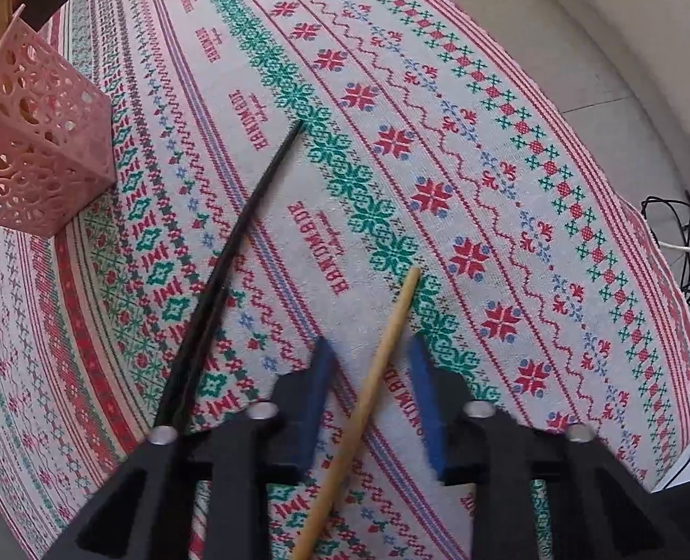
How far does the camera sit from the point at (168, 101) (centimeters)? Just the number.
14.7
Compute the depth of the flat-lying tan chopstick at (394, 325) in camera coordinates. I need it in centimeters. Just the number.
12.4
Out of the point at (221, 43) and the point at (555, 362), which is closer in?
point at (555, 362)
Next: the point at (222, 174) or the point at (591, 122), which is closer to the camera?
point at (222, 174)
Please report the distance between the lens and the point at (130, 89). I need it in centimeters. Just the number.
15.3
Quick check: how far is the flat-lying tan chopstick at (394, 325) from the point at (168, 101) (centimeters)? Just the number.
16.5
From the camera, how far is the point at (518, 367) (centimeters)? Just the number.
11.9
